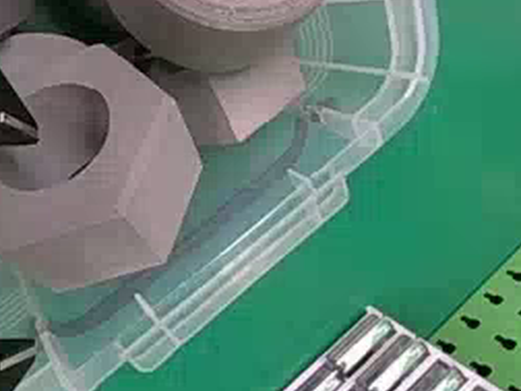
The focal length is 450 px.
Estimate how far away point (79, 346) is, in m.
0.19
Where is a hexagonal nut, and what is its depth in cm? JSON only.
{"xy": [83, 230], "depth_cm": 15.2}
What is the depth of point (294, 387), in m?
0.48
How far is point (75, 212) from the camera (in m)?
0.15
